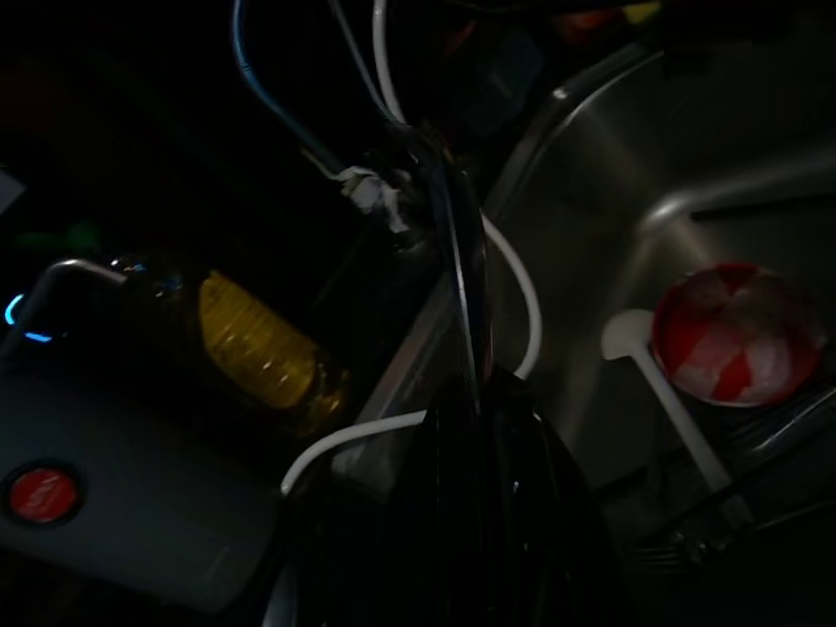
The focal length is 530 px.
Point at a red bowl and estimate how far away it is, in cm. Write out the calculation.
Location: (738, 338)
Opposite edges: (738, 264), (738, 405)
Size in the image = 405 − 264 = 141 px
Real size ≈ 11.7 cm
Depth = focal length × real size ÷ size in the image = 530 × 11.7 ÷ 141 = 44.0 cm
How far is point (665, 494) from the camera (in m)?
0.42
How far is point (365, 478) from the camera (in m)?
0.42
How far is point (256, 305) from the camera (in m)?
0.47
